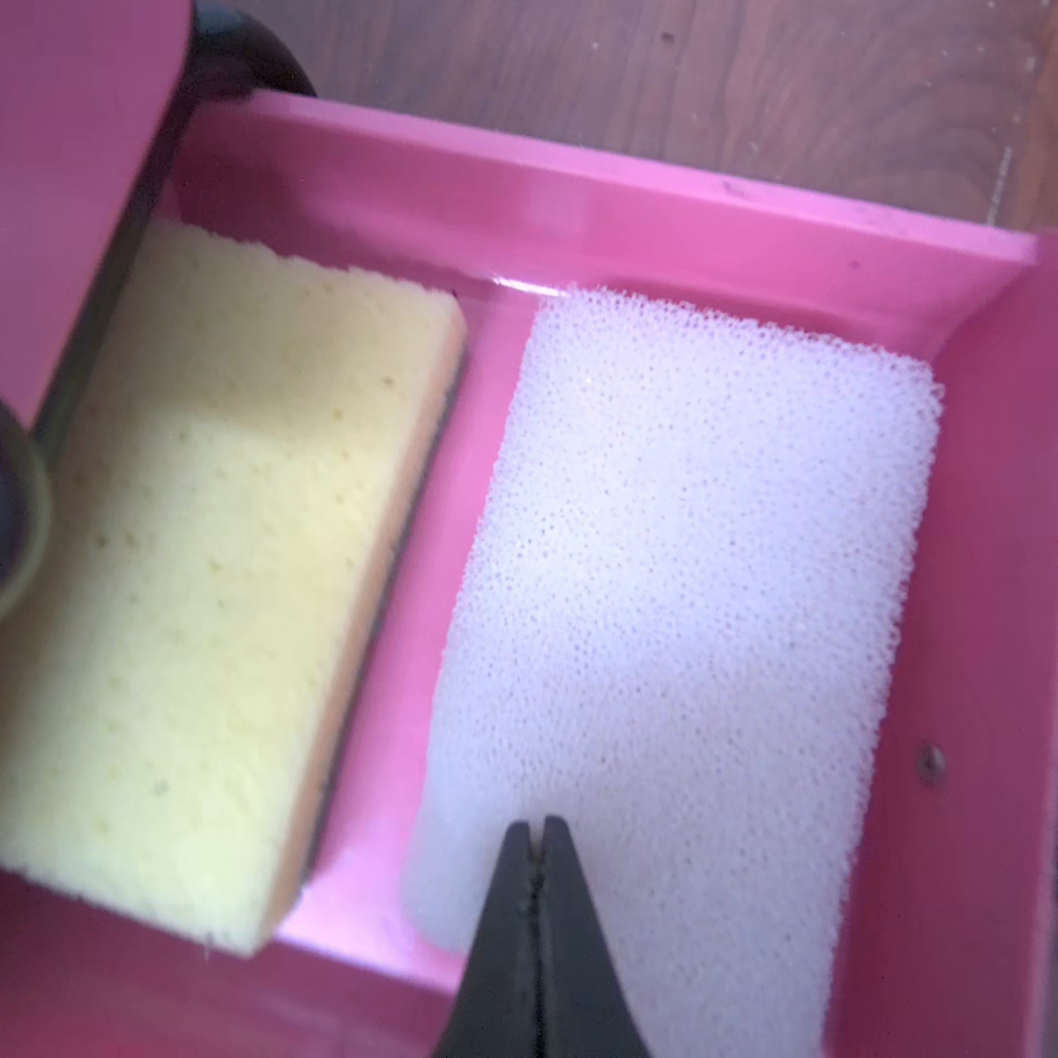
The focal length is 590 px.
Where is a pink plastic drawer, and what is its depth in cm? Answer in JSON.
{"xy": [502, 218], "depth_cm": 12.1}
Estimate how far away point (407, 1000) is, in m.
0.119
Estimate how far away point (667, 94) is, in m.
0.158
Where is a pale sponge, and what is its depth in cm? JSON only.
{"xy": [660, 696], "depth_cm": 11.0}
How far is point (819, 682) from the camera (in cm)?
11.0
